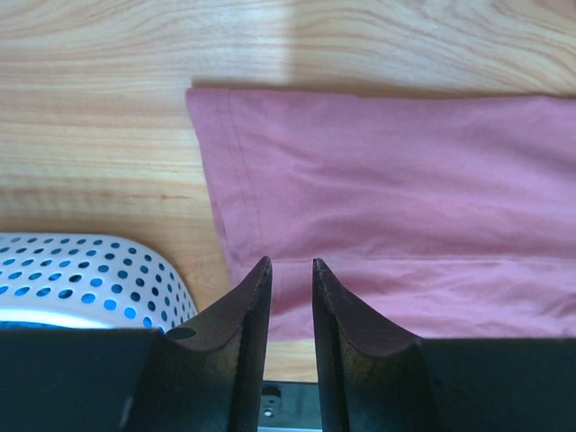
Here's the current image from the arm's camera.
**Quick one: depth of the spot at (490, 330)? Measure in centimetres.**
About 32.0 centimetres

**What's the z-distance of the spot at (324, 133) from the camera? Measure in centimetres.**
About 19.8 centimetres

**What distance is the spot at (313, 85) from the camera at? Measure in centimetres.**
About 18.2 centimetres

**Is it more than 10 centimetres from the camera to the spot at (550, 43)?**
Yes

